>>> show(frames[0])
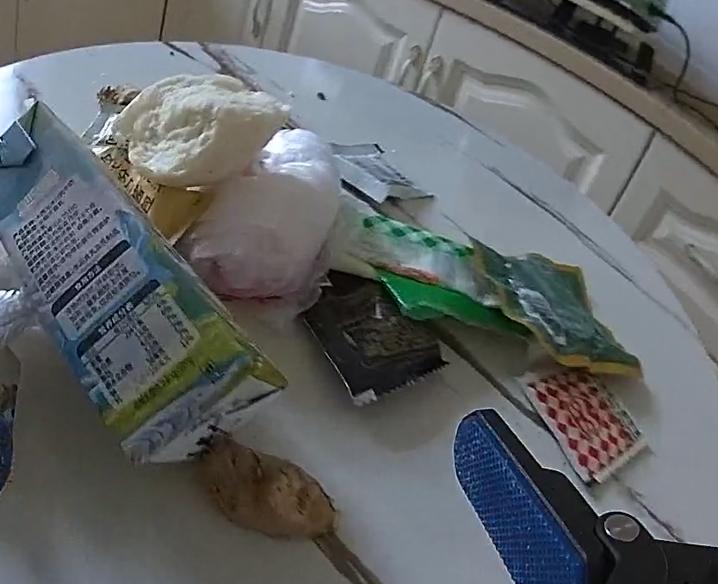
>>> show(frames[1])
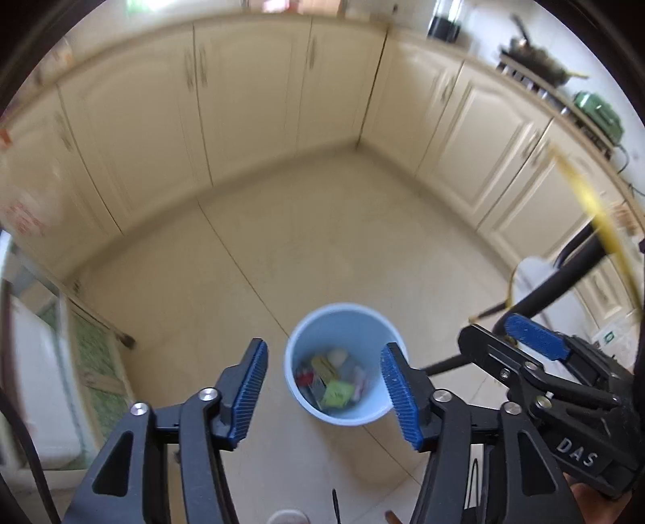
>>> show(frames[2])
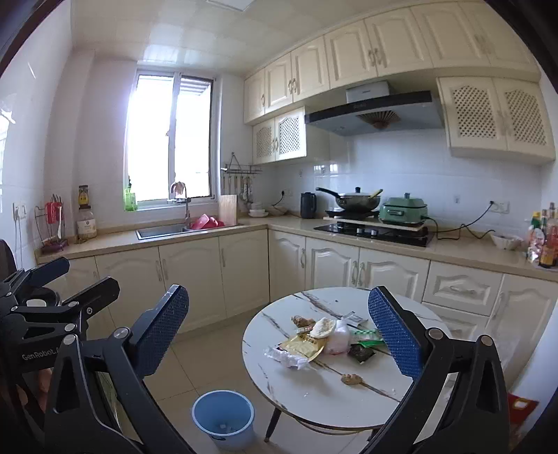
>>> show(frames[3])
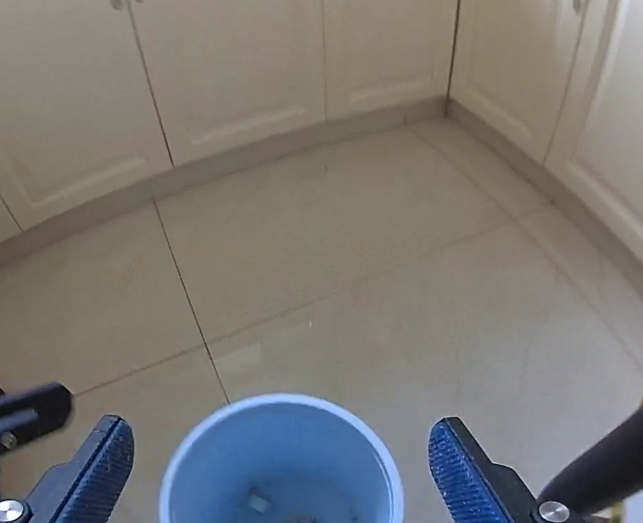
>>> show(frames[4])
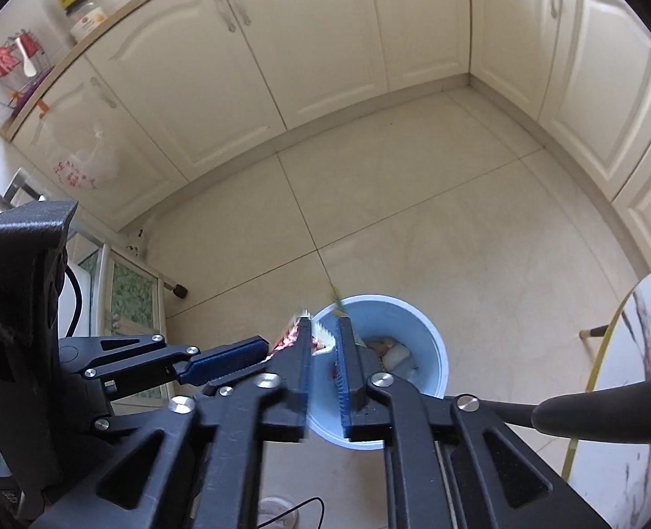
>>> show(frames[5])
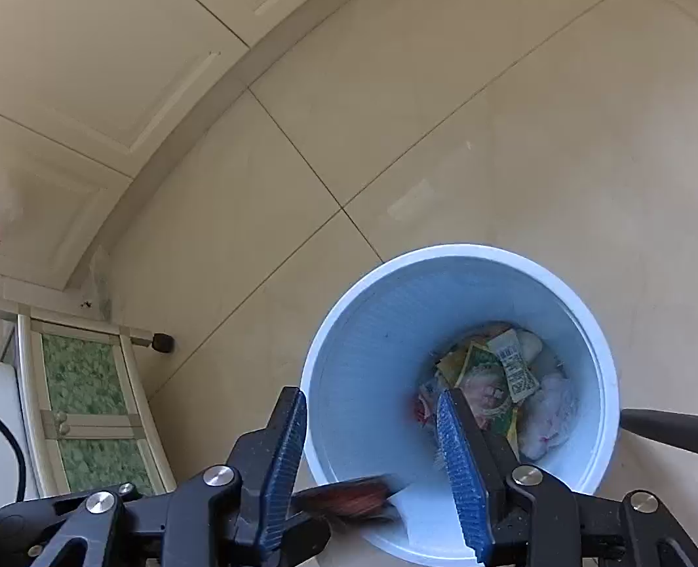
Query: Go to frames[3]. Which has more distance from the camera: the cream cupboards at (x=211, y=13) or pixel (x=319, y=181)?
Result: pixel (x=319, y=181)
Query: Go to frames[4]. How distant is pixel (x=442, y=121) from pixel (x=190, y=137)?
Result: 915 mm
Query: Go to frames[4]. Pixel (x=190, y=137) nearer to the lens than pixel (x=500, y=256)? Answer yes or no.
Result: no
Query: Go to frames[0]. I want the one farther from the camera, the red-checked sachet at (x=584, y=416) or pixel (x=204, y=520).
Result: the red-checked sachet at (x=584, y=416)
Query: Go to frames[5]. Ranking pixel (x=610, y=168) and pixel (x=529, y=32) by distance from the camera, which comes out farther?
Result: pixel (x=529, y=32)
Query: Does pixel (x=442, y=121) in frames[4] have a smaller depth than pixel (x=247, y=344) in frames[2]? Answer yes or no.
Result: no
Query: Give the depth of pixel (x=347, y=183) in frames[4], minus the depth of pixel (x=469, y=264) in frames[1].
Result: -194 mm
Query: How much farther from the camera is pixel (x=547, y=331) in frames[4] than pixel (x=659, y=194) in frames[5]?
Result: 112 mm
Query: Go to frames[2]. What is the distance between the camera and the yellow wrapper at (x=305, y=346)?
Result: 418 mm
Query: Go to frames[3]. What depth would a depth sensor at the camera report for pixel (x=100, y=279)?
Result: 881 mm
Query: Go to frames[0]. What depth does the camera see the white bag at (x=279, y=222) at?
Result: 193 mm
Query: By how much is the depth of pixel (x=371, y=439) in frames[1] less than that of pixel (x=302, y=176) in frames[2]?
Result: 1385 mm
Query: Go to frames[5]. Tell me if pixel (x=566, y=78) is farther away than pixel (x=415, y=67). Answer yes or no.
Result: no
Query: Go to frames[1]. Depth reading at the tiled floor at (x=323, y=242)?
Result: 995 mm
